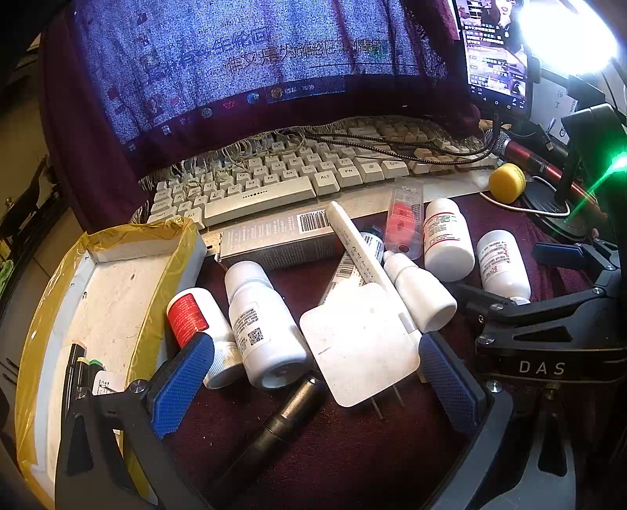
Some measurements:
How far off is the point at [317, 83] from whoever took this picture? [cm]
21.9 centimetres.
Along the viewing direction, how far away is the point at [406, 358]? [cm]
10.0 centimetres.
Can you see whether the point at [194, 315] or the foam tray @ [118, 283] is farther from the camera?
The foam tray @ [118, 283].
Distance from camera: which is greater, the point at [473, 168] or the point at [390, 334]?
The point at [473, 168].
Report the depth value at the point at [434, 447]. [cm]
8.3 centimetres.
How far from the camera would you say the point at [288, 263] is? [cm]
17.1 centimetres.
Measure the point at [288, 263] to the foam tray @ [118, 283], straight line. [cm]
18.6 centimetres.
how far the point at [317, 83] from the point at [194, 315]
[cm]
26.5 centimetres.
